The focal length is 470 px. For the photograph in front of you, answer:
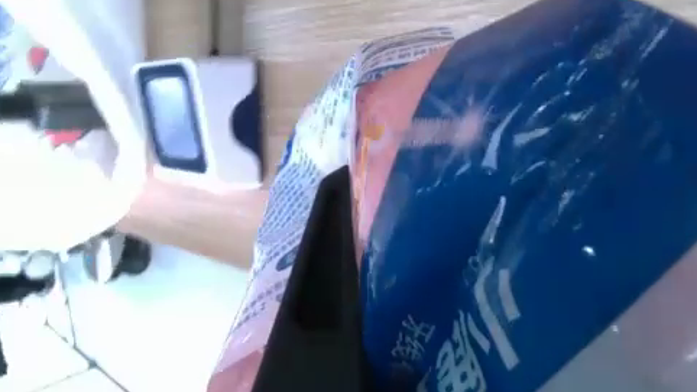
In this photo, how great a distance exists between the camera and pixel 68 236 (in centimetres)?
49.4

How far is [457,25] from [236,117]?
19.6 centimetres

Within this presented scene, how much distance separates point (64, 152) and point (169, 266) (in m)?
1.550

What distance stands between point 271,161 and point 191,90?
0.087 m

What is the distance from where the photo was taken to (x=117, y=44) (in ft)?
1.598

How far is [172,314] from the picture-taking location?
2.104 metres

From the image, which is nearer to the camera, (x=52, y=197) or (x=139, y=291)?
(x=52, y=197)

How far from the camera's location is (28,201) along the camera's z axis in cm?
55.7

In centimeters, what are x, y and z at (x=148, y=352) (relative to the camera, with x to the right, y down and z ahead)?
(-100.1, 78.1, 231.3)

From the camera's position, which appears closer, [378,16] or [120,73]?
[378,16]

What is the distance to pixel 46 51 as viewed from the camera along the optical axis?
22.59 inches

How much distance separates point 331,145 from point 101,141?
591 millimetres

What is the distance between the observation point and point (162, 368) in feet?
7.332

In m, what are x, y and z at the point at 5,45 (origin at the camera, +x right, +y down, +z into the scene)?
(-0.388, -0.170, 0.530)

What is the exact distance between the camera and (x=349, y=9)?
1.117 ft

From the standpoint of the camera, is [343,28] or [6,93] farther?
[6,93]

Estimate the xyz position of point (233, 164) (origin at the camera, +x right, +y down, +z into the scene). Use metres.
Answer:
(-0.097, -0.027, 0.400)

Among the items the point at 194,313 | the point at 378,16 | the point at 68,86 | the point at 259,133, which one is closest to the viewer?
the point at 378,16

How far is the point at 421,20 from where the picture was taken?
1.005ft

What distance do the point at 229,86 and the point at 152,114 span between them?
8.0cm

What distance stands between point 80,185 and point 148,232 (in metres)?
0.116

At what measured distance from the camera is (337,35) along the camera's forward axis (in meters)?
0.350

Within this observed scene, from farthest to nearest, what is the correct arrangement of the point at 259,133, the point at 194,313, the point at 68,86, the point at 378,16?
the point at 194,313 > the point at 68,86 > the point at 259,133 > the point at 378,16
